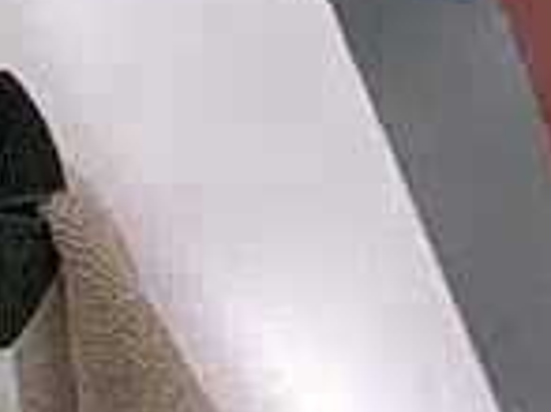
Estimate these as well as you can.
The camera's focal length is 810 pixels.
If you measured from the camera, would the spot at x=196, y=365 or the spot at x=361, y=368 be closer?
spot at x=196, y=365
Under 310 cm from the camera, the spot at x=440, y=16?
yes
Depth-wise, how much farther is the spot at x=511, y=43 than the spot at x=159, y=297? (in cm)
172.8
What depth does the camera see the spot at x=253, y=132 at? (in cm)
48.6
How far is the spot at x=204, y=338 from me, looking through this camera? (in cm)
45.4
